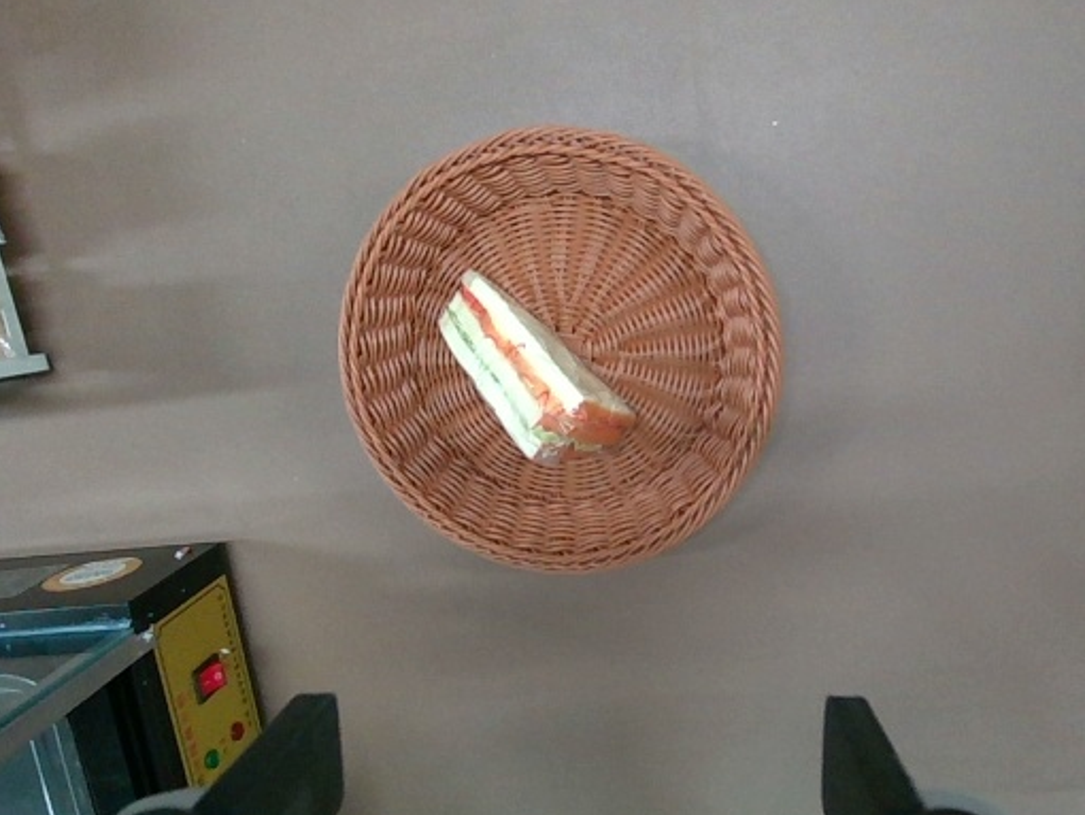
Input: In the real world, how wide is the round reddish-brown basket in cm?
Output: 29.2 centimeters
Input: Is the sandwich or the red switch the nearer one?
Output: The sandwich
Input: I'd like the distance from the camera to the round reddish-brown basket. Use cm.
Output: 55.6 centimeters
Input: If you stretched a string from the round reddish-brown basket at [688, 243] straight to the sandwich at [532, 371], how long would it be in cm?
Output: 14.6 centimeters
